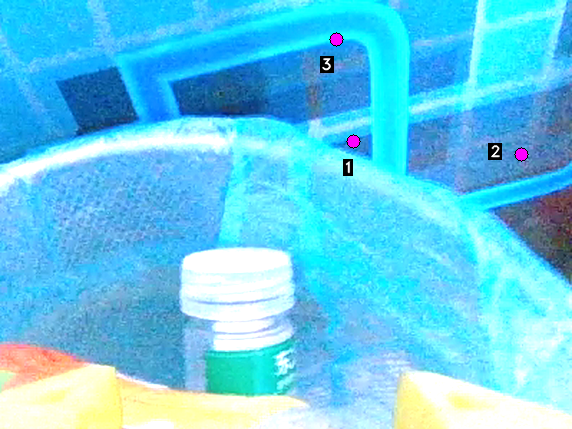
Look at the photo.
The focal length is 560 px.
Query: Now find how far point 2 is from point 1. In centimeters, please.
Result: 9.9 cm
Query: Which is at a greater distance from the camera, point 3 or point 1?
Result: Point 1
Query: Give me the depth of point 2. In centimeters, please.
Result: 30.7 cm
